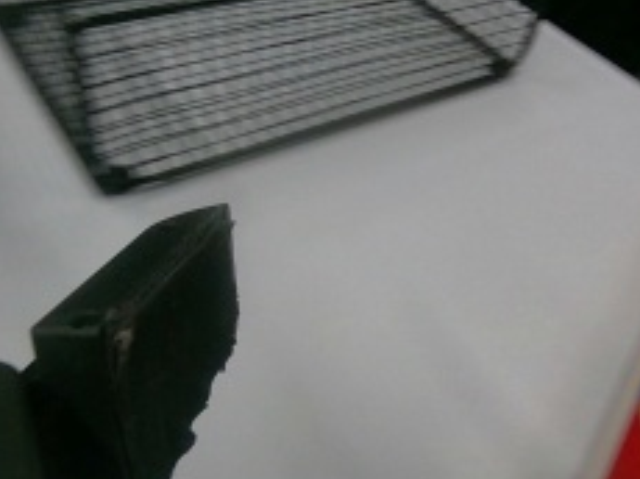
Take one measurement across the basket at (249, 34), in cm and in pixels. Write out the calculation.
Real size ~ 39.3 cm
Edge pixels: (4, 36), (530, 36)
Size in the image = 530 - 4 = 526 px
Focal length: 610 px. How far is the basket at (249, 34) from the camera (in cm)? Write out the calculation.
Depth = focal length * real size / size in the image = 610 * 39.3 / 526 = 45.6 cm
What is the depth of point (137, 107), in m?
0.362
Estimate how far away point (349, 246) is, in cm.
32.0
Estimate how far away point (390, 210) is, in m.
0.345
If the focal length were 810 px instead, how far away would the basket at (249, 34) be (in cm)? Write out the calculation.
Depth = focal length * real size / size in the image = 810 * 39.3 / 526 = 60.5 cm
